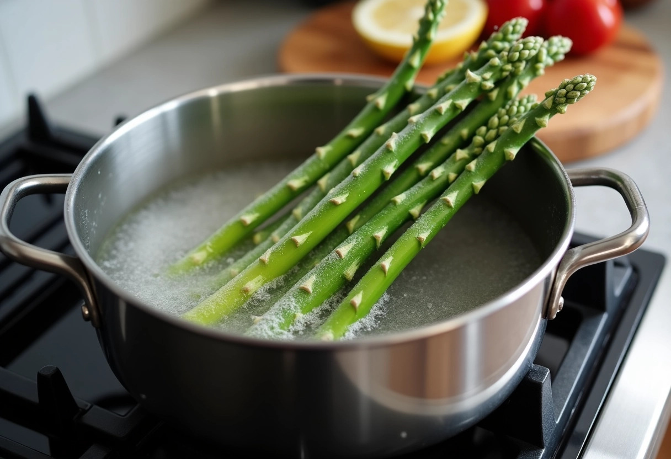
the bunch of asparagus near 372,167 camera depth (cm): 54.6
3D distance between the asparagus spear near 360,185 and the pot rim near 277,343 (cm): 13.1
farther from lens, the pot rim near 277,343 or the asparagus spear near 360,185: asparagus spear
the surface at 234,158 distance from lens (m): 0.655
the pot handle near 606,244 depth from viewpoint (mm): 491
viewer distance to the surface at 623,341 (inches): 22.5
